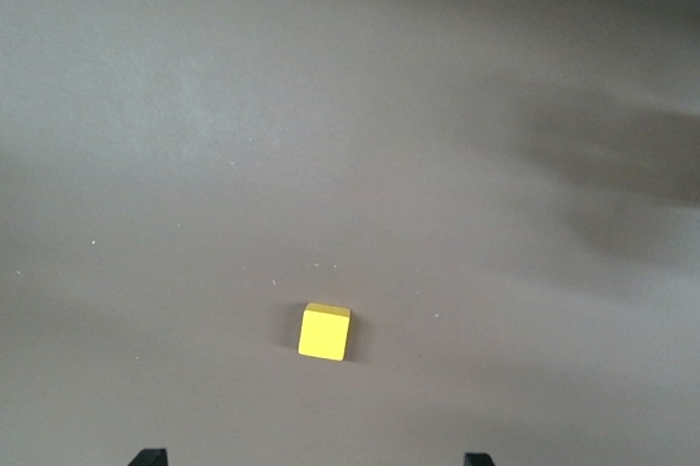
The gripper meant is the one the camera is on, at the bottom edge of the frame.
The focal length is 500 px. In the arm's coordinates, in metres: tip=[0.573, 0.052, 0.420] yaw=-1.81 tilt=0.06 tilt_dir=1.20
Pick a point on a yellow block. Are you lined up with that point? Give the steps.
Yellow block: at (322, 339)
Where the gripper would land: (362, 293)
Error right in the image ≈ -0.042 m
Error up in the image ≈ -0.045 m
Image right, in the arm's axes = (cos(yaw), sin(yaw)) = (cos(-1.81), sin(-1.81)) = (-0.237, -0.972)
Image up, in the arm's axes = (-sin(yaw), cos(yaw)) = (0.972, -0.237)
Move = error right × image right + error up × image up = -0.042 × (-0.237, -0.972) + (-0.045) × (0.972, -0.237) = (-0.034, 0.051) m
Goal = tip + move = (0.573, 0.052) + (-0.034, 0.051) = (0.539, 0.103) m
Distance to move = √((-0.034)² + 0.051²) = 0.061 m
Lined up (within 0.02 m)? 0.061 ≥ 0.02, so no
